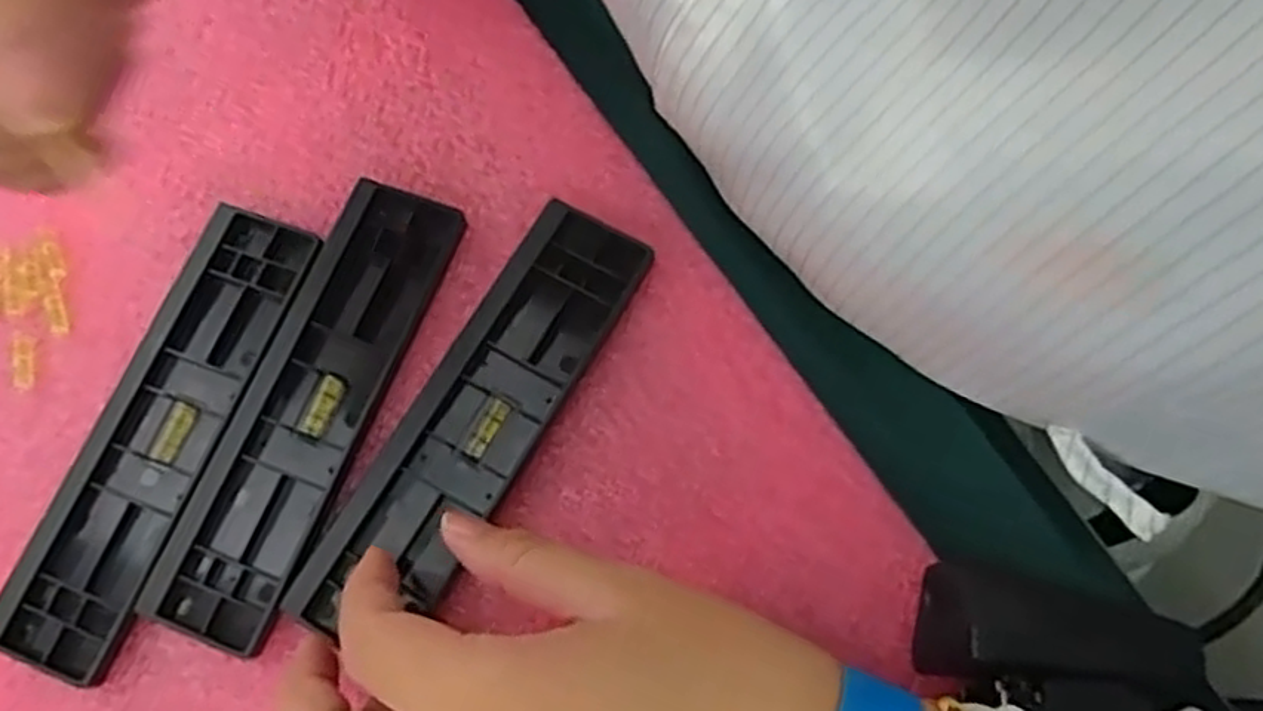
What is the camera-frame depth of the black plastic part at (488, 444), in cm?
30.8
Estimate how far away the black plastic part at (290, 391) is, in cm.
31.5
